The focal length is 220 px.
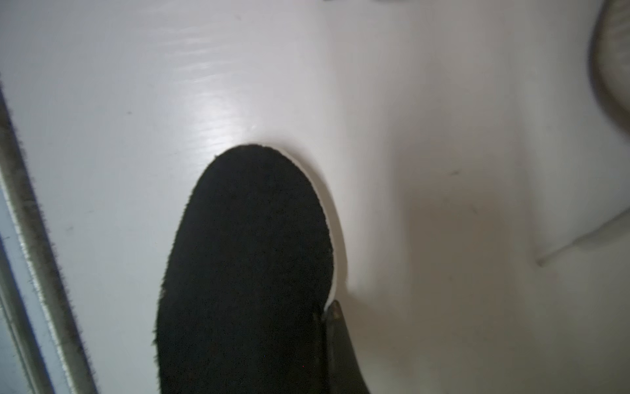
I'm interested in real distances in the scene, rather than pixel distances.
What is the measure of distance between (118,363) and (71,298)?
0.036m

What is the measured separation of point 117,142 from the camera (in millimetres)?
96

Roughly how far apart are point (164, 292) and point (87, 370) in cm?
6.3

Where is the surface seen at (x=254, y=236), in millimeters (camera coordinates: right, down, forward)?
(-27, 16, 91)

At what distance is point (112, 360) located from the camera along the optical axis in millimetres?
104

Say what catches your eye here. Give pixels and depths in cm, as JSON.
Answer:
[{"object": "insole", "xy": [245, 272], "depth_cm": 9.1}]

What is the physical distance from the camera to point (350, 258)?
0.334ft

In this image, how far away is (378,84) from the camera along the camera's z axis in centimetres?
9.5

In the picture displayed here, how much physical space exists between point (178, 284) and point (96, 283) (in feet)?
0.147

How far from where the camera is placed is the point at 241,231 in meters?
0.091

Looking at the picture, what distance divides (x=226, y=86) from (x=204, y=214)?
0.052 meters

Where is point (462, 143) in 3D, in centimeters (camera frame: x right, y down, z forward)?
(6.3, -2.1, 9.8)

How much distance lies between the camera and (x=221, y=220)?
0.299 feet

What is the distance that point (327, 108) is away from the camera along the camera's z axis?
9.5 centimetres

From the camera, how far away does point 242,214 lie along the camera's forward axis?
9.1 cm
